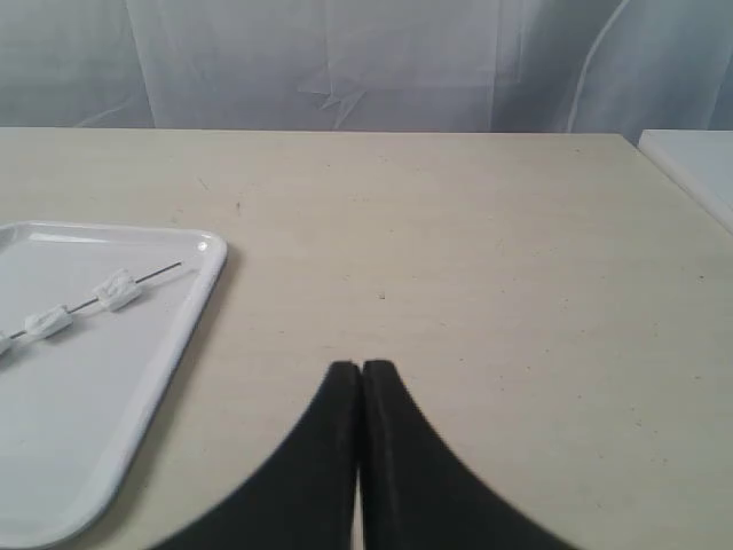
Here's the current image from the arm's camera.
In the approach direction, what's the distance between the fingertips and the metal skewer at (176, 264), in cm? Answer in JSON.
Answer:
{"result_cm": 31.0}
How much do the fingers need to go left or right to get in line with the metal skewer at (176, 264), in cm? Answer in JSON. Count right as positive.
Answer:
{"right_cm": -14.2}
